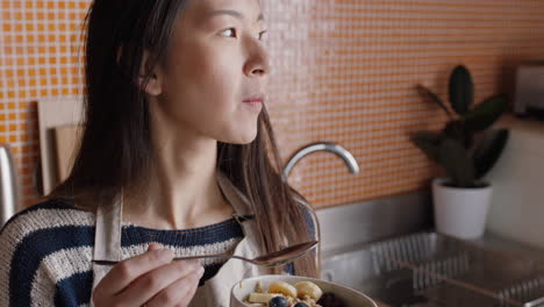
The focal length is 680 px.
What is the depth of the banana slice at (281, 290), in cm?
79.3
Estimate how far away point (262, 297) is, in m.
0.765
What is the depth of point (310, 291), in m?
0.796
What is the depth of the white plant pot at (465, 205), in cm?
195.0
